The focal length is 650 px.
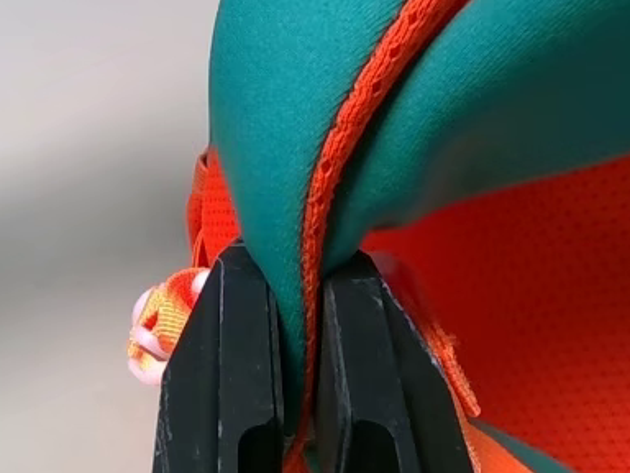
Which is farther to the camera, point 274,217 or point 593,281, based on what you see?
point 593,281

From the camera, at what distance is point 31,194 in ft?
1.200

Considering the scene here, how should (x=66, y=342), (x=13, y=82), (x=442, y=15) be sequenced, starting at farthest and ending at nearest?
(x=13, y=82), (x=66, y=342), (x=442, y=15)

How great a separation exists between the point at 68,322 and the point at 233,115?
231 mm

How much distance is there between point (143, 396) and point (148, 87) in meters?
0.246

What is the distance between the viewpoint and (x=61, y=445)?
0.261 metres

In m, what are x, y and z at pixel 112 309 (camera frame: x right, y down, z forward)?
(-0.099, 0.035, 0.310)

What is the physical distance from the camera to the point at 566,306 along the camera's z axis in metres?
0.177

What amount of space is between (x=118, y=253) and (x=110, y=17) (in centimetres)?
27.0

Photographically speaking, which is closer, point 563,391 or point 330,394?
point 330,394

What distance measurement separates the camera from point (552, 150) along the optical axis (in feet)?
0.330

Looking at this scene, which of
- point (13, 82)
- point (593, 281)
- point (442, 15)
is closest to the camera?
point (442, 15)

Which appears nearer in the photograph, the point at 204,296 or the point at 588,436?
the point at 204,296

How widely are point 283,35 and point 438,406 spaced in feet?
0.186

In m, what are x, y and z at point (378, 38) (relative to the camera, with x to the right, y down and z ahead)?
(0.008, -0.026, 0.087)

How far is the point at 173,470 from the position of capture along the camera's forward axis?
0.074 metres

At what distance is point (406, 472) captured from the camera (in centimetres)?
7.7

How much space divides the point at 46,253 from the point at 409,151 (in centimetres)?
28.8

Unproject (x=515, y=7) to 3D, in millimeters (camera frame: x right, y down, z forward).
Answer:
(24, -27, 80)

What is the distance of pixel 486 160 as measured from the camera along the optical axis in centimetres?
10.2

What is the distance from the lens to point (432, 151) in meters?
0.093

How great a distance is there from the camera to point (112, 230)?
1.143 ft

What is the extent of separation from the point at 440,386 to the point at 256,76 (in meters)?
0.053
